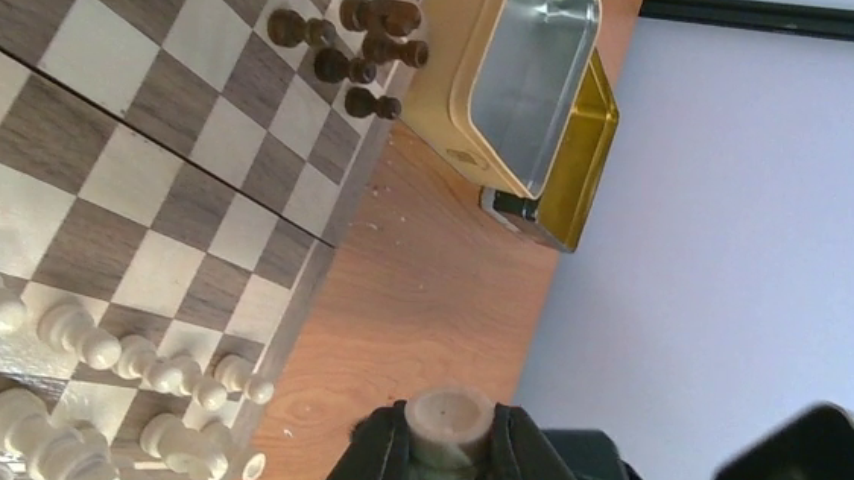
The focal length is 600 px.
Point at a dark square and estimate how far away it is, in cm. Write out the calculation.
Position in the image: (53, 135)
Edges: (8, 113), (94, 161)
Size in pixels = √((94 − 8)² + (161 − 113)²) = 98 px
Actual size ≈ 2.8 cm
Distance = focal length × actual size / size in pixels = 600 × 2.8 / 98 = 17.1 cm
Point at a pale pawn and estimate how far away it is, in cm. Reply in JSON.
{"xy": [236, 374], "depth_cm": 26.6}
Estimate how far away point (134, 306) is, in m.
0.223
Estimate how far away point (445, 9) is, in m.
0.363
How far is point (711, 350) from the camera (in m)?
0.770
